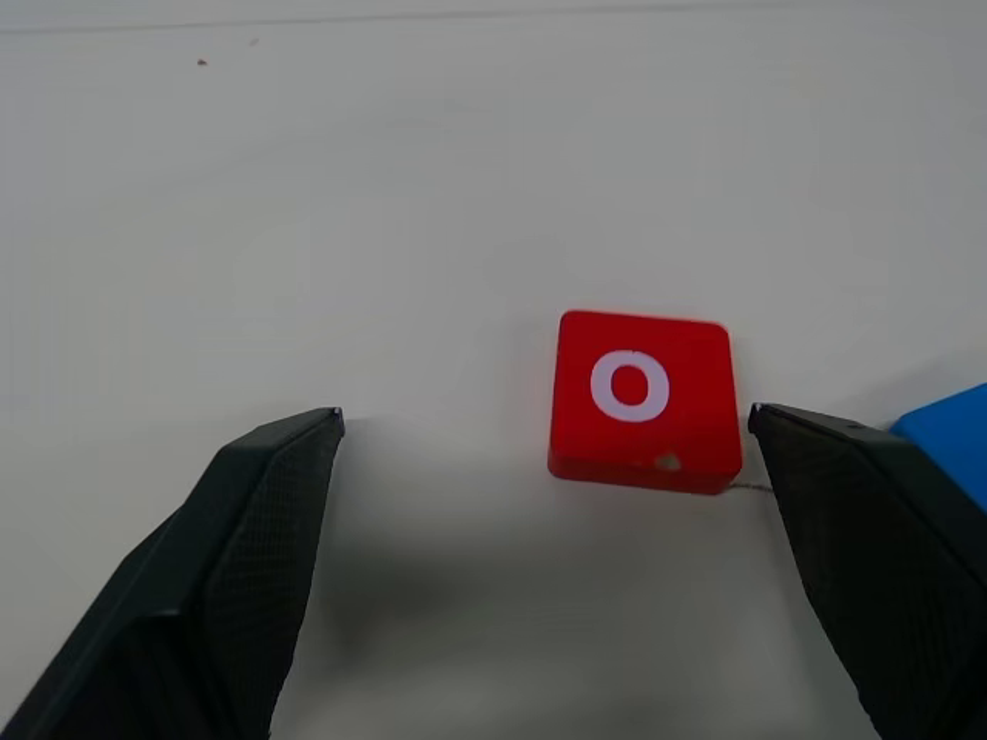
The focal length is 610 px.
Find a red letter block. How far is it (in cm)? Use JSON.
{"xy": [645, 400], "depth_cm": 10.4}
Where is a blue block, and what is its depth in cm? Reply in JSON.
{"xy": [944, 435], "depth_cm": 9.9}
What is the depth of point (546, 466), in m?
0.111
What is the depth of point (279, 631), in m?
0.073
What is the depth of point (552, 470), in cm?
10.8
